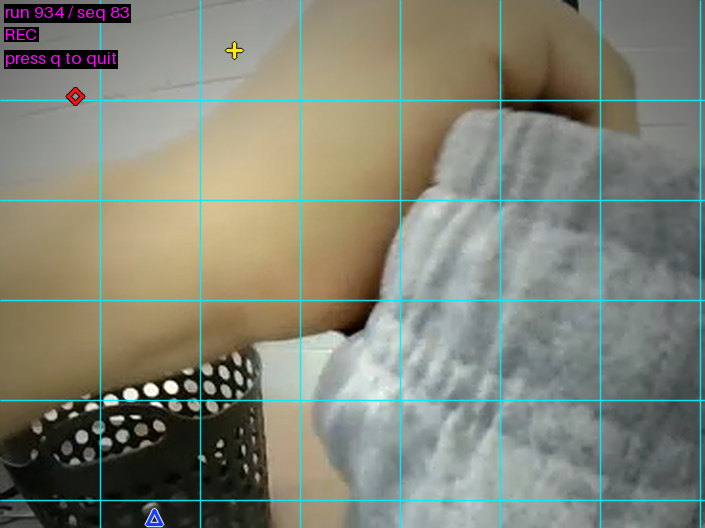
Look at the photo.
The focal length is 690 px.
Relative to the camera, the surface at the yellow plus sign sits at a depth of 1.67 m.
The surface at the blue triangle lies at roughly 0.47 m from the camera.
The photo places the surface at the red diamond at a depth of 1.75 m.
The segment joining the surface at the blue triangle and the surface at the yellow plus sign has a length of 1.41 m.
